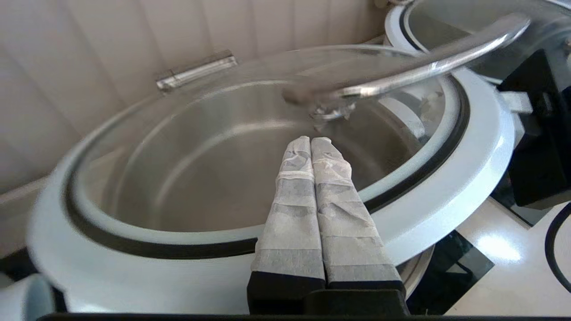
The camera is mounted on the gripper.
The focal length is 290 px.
Q: In this image, is the point at <12, 26> over 600 mm away from the camera? (yes/no)
A: No.
Q: the camera and the point at <465, 228> less than 600 mm apart? (yes/no)
A: Yes.
Q: Say the depth of the point at <565, 269>. In millimeters, please.
A: It's about 351 mm away.
Q: What's the distance between the point at <12, 26> and the point at <314, 30>, in millimeters?
A: Roughly 428 mm.
Q: please estimate depth for the point at <269, 45>
In millimeters, please.
A: Approximately 503 mm.
Q: How far off is the point at <465, 228> from the point at <265, 44>, in millimeters?
A: Straight line: 415 mm.
